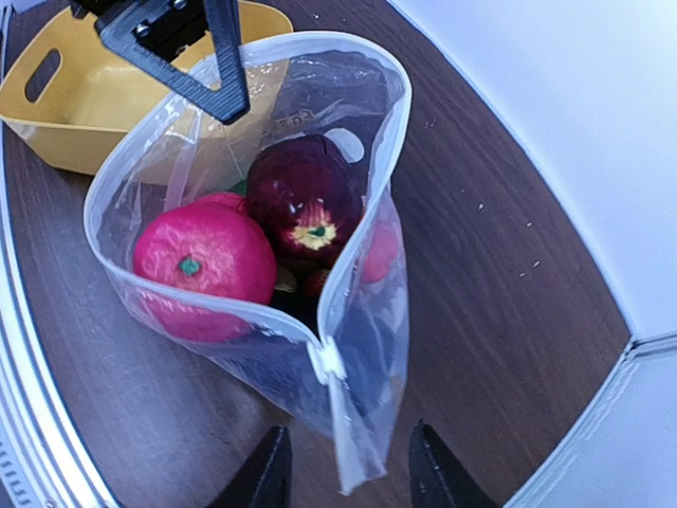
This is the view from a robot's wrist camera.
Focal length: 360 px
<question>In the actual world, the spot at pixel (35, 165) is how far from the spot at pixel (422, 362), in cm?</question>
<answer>Around 52.3 centimeters.</answer>
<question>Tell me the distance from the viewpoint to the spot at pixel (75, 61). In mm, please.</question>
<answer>Estimated at 334 millimeters.</answer>
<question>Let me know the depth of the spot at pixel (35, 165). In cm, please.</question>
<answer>Approximately 32.5 centimeters.</answer>
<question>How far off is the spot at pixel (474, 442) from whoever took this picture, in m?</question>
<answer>It's 0.343 meters away.</answer>
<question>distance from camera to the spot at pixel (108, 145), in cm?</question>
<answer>Close to 26.5 centimeters.</answer>
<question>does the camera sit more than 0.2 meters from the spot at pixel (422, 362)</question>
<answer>Yes</answer>
